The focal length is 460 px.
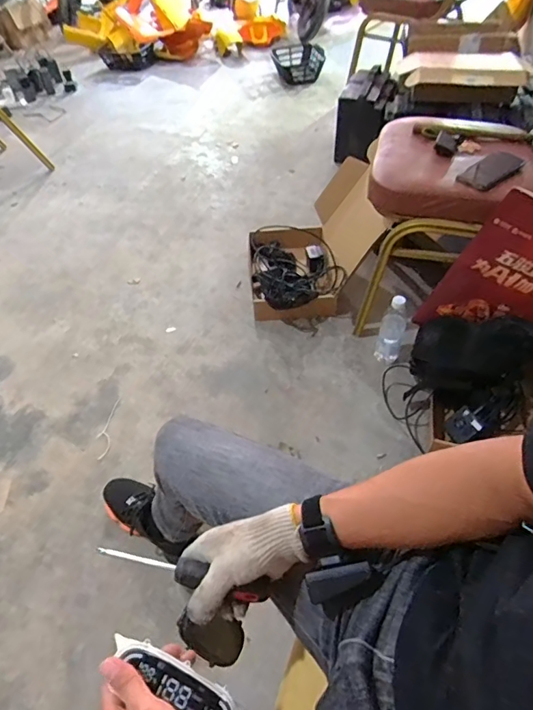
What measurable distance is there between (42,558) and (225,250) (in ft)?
3.74

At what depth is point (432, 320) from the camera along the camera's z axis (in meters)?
1.23

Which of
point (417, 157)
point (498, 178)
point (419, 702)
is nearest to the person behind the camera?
point (419, 702)

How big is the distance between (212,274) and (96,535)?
0.93 metres

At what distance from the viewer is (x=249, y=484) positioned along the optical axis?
55.2 centimetres

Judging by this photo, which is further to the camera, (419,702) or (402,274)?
(402,274)

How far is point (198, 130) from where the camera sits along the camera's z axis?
2.33 metres

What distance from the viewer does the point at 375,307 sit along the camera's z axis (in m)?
1.56

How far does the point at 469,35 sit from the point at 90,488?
2123mm

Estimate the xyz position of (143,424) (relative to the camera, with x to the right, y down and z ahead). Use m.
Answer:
(-0.326, 0.184, 1.205)

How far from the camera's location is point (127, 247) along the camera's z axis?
175.5 centimetres

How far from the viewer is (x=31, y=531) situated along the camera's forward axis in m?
1.02

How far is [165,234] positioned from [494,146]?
115.6 cm

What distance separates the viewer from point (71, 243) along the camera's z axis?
180.4 centimetres

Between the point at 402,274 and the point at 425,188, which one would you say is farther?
the point at 402,274

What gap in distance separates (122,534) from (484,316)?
1.01 meters

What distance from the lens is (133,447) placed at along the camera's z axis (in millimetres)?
1161

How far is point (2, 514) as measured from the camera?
3.428 ft

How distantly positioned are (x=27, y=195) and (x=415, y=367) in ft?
5.99

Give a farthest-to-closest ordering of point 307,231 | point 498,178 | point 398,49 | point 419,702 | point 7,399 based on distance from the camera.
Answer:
point 398,49 → point 307,231 → point 7,399 → point 498,178 → point 419,702

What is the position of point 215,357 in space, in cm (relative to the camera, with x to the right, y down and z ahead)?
(-15.2, 0.7, 136.4)

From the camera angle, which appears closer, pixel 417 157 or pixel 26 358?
pixel 417 157

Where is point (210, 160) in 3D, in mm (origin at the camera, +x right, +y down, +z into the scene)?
(-263, -913, 2173)
